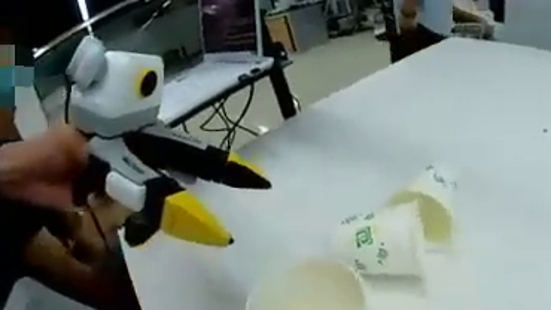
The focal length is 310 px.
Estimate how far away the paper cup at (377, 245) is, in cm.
29.0
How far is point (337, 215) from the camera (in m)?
0.391
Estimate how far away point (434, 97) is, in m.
0.596
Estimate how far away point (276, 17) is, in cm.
418.0
